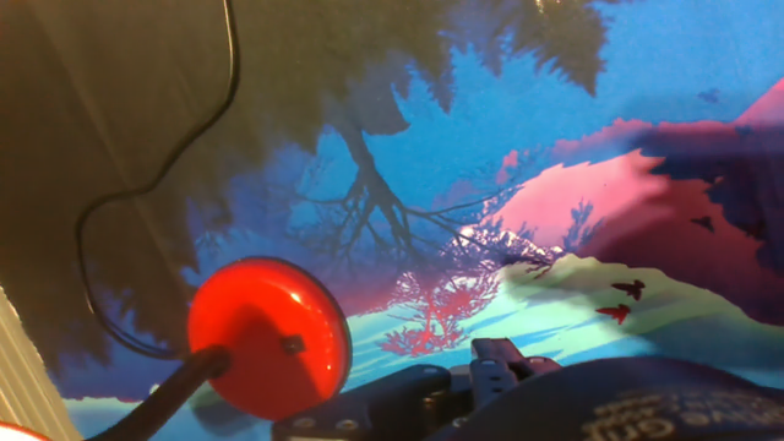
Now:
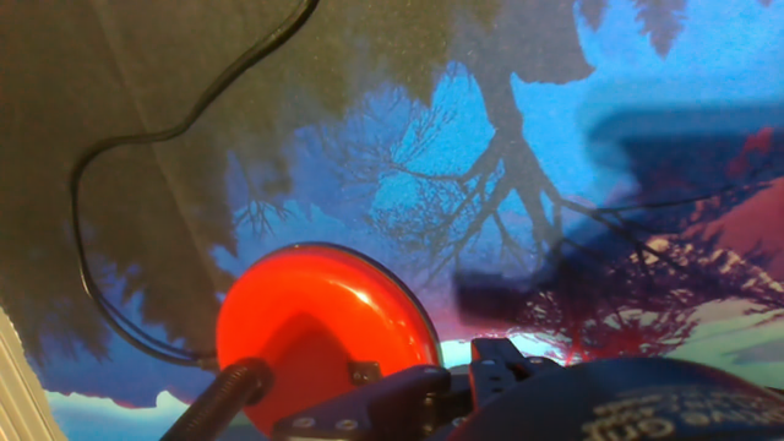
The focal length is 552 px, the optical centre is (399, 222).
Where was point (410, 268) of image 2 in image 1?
[319, 267]
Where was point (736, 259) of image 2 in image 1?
[514, 236]
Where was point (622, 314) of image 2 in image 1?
[455, 281]
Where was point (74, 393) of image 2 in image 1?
[86, 397]
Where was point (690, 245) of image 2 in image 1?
[485, 230]
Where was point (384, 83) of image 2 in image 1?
[284, 142]
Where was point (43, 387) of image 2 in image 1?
[61, 396]
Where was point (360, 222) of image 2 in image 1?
[282, 238]
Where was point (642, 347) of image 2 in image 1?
[471, 302]
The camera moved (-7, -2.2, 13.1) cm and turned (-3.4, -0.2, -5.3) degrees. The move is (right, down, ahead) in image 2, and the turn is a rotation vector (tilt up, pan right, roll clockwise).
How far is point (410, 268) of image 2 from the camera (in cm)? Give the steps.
Same point in image 1: (319, 267)
Lens distortion: small
Corrected for the turn = (319, 267) rotated by (3.4, 0.2, 5.3) degrees = (319, 227)
Shift in x = 319 − 410 = -91 px
Pixels from centre = 319 − 399 = -80 px
Depth = (focal length × move right − pixels from centre × move ahead) / shift = (552 × (-7) − (-80) × 13.1) / (-91) = (-3864 − (-1048)) / (-91) = -2816 / (-91) = 30.9 cm
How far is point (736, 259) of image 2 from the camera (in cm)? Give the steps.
Same point in image 1: (514, 236)
Lens distortion: small
Corrected for the turn = (514, 236) rotated by (3.4, 0.2, 5.3) degrees = (516, 214)
Shift in x = 516 − 736 = -220 px
Pixels from centre = 516 − 399 = 117 px
Depth = (focal length × move right − pixels from centre × move ahead) / shift = (552 × (-7) − 117 × 13.1) / (-220) = (-3864 − 1532.7) / (-220) = -5396.7 / (-220) = 24.5 cm
